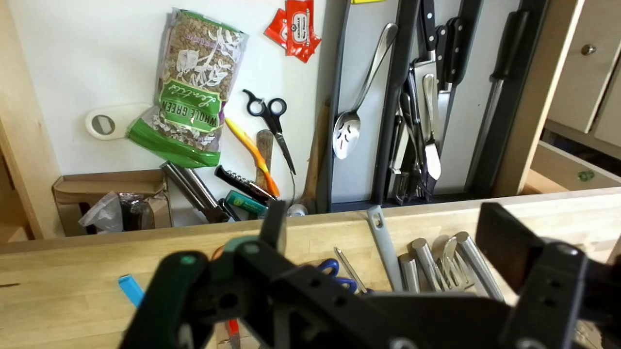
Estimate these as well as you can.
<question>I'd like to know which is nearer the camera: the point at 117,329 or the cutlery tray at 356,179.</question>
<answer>the point at 117,329</answer>
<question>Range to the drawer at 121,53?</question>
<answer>489 mm</answer>
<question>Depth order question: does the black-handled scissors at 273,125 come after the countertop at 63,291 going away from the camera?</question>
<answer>yes</answer>
